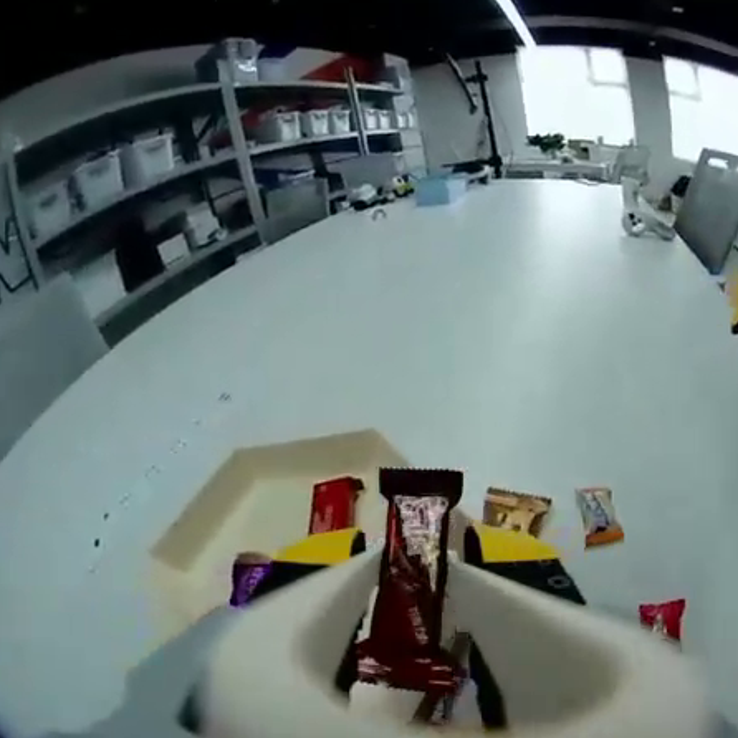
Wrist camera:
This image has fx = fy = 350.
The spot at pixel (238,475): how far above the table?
2.1 centimetres
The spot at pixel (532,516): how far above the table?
1.5 centimetres
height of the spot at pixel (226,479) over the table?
2.6 centimetres
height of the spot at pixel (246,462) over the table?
2.5 centimetres
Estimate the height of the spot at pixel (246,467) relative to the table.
2.3 centimetres
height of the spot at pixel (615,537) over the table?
0.0 centimetres
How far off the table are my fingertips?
8.7 centimetres
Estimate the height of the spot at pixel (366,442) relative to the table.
2.8 centimetres
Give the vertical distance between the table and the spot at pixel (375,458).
1.9 centimetres
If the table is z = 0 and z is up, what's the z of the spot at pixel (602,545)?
0.0 centimetres
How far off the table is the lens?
20.0 centimetres
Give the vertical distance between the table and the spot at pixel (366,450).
2.3 centimetres
